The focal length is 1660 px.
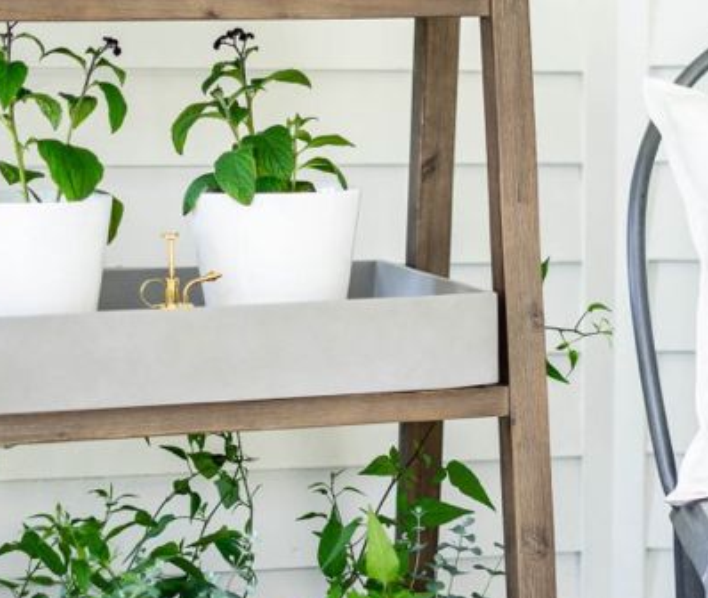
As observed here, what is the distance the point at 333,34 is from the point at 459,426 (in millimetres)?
578

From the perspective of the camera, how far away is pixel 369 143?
91.8 inches

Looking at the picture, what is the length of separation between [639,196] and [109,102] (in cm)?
66

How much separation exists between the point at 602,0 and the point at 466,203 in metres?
0.34

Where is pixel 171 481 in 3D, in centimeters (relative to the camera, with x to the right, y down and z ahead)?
(-25, 25, 229)

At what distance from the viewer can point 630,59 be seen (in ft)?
7.72

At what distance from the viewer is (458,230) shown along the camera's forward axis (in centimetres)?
236

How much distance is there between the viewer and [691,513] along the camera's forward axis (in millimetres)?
1818

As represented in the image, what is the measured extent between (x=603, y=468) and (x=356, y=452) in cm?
37

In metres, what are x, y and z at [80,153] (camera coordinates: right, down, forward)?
(-0.29, -0.15, 1.78)

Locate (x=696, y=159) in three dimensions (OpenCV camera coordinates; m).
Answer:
(0.38, -0.15, 1.85)

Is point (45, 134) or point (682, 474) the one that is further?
point (45, 134)

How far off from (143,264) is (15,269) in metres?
0.54

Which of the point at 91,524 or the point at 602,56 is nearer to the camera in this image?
the point at 91,524

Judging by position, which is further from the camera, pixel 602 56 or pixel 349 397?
pixel 602 56

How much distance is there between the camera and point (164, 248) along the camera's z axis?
227 centimetres

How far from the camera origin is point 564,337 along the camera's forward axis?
2.41m

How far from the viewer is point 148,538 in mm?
2067

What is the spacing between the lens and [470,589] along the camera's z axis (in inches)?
93.7

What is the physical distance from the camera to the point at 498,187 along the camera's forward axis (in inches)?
70.5

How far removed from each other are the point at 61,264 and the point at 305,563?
75cm
